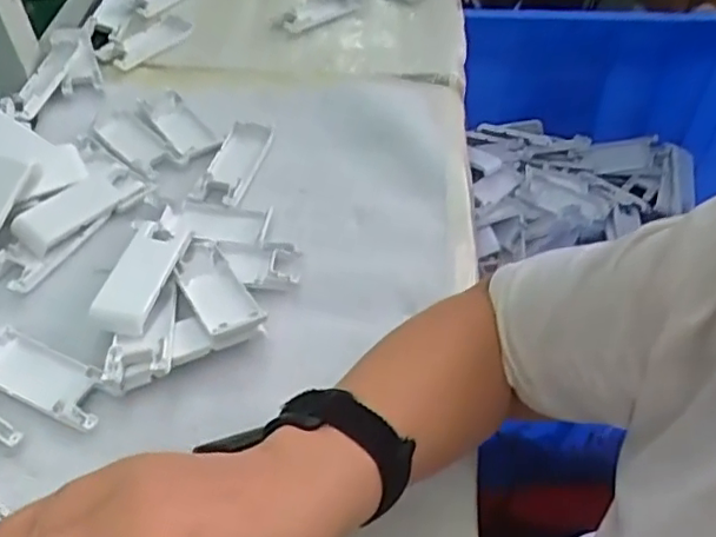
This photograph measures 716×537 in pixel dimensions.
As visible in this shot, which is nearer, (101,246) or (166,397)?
(166,397)

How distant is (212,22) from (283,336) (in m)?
0.455

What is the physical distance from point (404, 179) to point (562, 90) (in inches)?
15.16

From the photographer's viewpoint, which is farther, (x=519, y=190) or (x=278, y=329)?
(x=519, y=190)

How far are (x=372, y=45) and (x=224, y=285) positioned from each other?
322 mm

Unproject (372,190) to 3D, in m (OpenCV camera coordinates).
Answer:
(0.012, -0.066, 0.572)

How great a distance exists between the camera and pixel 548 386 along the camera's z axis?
1.149ft

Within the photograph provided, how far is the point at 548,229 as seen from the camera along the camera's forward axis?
2.647 ft

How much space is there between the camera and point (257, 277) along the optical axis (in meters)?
0.499

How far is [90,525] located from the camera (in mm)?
234

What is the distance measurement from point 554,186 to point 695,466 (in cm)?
62.6

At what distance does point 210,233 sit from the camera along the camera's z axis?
530mm

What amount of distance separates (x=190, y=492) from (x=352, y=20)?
0.588 metres

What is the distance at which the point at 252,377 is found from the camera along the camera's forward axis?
454mm

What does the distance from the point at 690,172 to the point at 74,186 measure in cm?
73.5

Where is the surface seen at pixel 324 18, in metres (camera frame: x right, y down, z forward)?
(-0.035, -0.264, 0.722)

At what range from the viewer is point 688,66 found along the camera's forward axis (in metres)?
0.854

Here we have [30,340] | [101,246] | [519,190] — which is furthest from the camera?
[519,190]

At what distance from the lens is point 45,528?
0.243 m

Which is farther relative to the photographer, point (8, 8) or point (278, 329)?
point (8, 8)

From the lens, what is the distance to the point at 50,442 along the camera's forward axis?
418 millimetres

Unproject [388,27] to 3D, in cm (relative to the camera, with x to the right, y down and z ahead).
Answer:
(3.0, -24.2, 68.7)

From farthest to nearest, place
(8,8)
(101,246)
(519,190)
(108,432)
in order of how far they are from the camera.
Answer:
(519,190), (8,8), (101,246), (108,432)
